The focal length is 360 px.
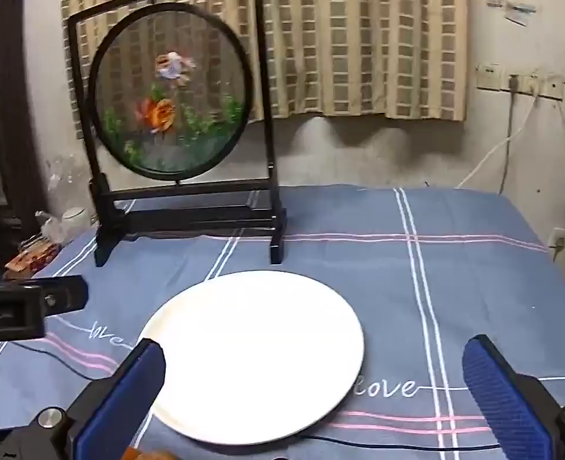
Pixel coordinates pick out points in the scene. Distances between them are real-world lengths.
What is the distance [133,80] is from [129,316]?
36.9 centimetres

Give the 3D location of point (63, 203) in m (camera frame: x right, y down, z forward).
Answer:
(-1.011, -0.126, 1.427)

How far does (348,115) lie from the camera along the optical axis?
1.035 metres

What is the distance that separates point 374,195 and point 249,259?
28.6cm

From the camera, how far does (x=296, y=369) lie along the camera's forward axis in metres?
0.364

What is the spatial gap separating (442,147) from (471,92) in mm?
218

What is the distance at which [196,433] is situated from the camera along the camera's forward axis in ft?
0.919

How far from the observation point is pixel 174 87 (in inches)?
20.59

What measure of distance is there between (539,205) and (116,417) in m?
1.410

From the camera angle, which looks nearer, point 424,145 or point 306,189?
point 306,189

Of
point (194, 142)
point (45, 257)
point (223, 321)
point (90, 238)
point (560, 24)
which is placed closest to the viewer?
point (223, 321)

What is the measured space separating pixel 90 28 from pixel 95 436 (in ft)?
2.159

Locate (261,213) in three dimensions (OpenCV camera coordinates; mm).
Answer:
(-35, -29, 611)

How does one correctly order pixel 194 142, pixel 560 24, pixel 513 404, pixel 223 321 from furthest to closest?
pixel 560 24, pixel 194 142, pixel 223 321, pixel 513 404

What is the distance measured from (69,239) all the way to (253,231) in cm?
93.2

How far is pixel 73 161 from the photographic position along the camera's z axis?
1.366 metres

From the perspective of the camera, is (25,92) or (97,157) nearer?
(97,157)

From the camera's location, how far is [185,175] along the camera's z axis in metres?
0.592

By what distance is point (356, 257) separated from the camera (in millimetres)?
530

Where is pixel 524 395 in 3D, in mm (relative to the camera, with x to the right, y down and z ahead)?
(57, 40, 65)

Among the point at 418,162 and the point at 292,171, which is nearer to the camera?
the point at 418,162

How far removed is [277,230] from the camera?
58.4 cm

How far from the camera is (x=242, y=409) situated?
0.325m
